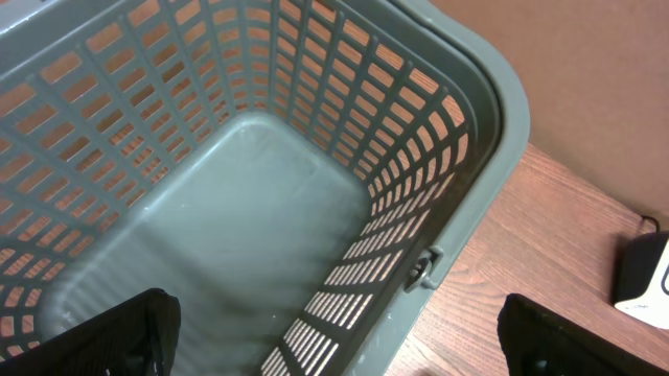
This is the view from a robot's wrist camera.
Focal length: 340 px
> Need the farther of the spot at (164, 297) and the spot at (183, 122) from the camera.
the spot at (183, 122)
> is the spot at (116, 312) further away than 10 cm from cam
no
> Find the distance between the spot at (116, 312) and the spot at (164, 297).
1.8 cm
> Determine the distance from the spot at (183, 122) to the spot at (284, 52).
14.1 cm
> How far is the spot at (284, 52) from where the picture was taken?
36.5 cm
